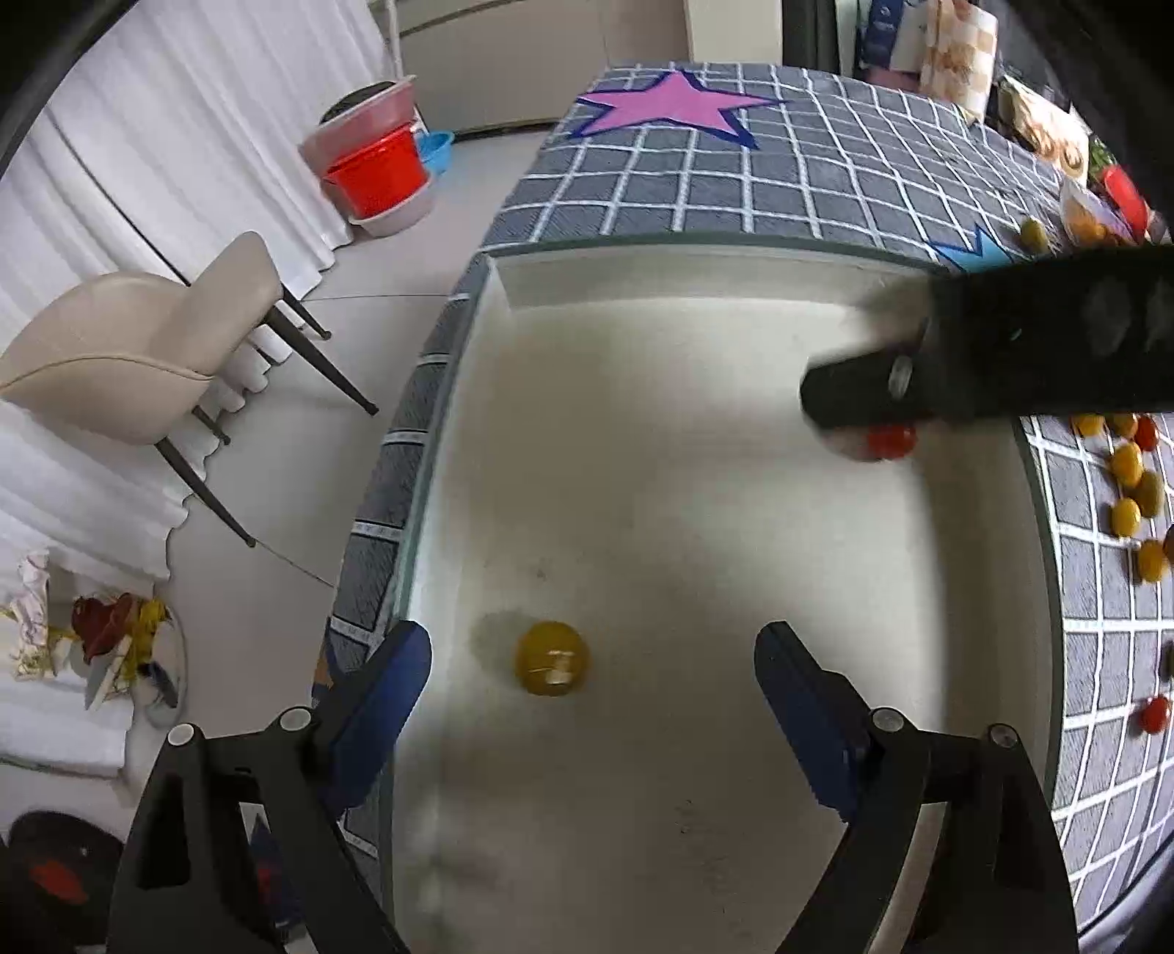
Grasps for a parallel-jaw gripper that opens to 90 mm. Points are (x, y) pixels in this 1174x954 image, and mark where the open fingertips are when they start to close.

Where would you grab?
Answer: [[495, 657], [622, 659]]

